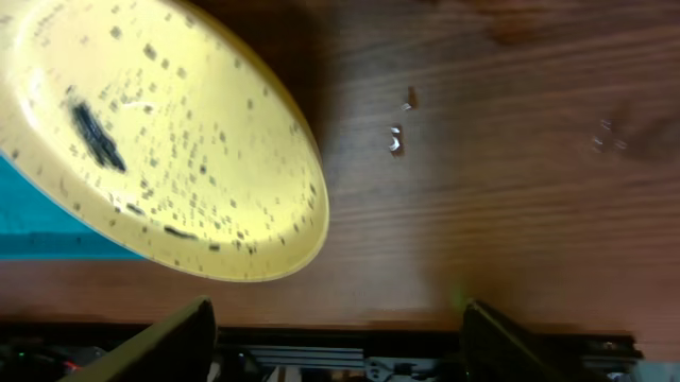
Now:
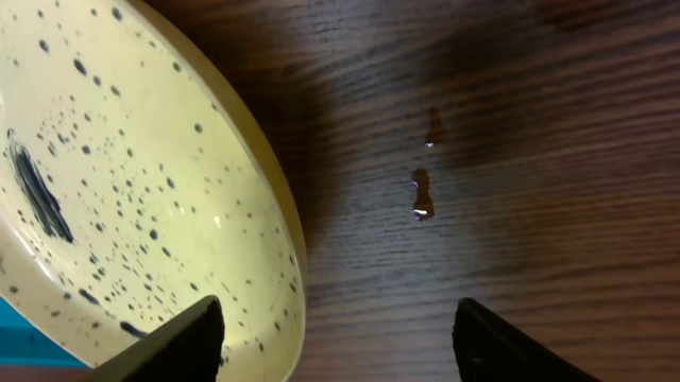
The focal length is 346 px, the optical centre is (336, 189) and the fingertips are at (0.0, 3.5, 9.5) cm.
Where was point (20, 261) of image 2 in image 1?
[75, 185]
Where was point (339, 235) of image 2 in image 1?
[336, 166]
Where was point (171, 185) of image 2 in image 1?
[222, 138]
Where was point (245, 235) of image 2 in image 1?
[279, 170]
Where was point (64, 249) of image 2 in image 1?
[115, 177]
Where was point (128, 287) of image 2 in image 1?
[173, 204]
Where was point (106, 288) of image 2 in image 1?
[154, 204]
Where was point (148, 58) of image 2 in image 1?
[213, 55]
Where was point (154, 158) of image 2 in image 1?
[210, 120]
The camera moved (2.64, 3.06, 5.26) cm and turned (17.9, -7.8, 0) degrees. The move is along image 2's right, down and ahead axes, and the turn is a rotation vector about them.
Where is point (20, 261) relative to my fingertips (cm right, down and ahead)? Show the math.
Same point in image 1: (75, 185)
Lens distortion: small
Without the rotation = (75, 185) rotated by (-17.9, 7.8, 0) degrees = (133, 292)
Parallax in x = 133 - 20 = 113 px
Pixels from centre = 133 - 336 = -203 px
Depth = (focal length * move right - pixels from centre * move ahead) / parallax = (346 * 2.64 - (-203) * 5.26) / 113 = (913.44 - (-1067.78)) / 113 = 1981.22 / 113 = 17.5 cm
Right of the camera: about -16.2 cm
Down from the camera: about 3.7 cm
Offset = (right, down, depth) - fingertips = (-16.2, 3.7, 17.5) - (0.0, 3.5, 9.5) = (-16.2, 0.2, 8.0) cm
Between the fingers? no
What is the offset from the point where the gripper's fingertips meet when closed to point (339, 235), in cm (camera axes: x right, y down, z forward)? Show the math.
Same point in image 1: (336, 166)
Lens distortion: small
Without the rotation = (336, 166) rotated by (-17.9, 7.8, 0) degrees = (384, 276)
Parallax in x = 384 - 339 = 45 px
Pixels from centre = 384 - 336 = 48 px
Depth = (focal length * move right - pixels from centre * move ahead) / parallax = (346 * 2.64 - 48 * 5.26) / 45 = (913.44 - 252.48) / 45 = 660.96 / 45 = 14.7 cm
Right of the camera = (x - centre x) * depth / focal length = (339 - 336) * 14.7 / 346 = 0.1 cm
Down from the camera = (y - centre y) * depth / focal length = (235 - 189) * 14.7 / 346 = 2.0 cm
Offset = (right, down, depth) - fingertips = (0.1, 2.0, 14.7) - (0.0, 3.5, 9.5) = (0.1, -1.5, 5.2) cm
Between the fingers? no
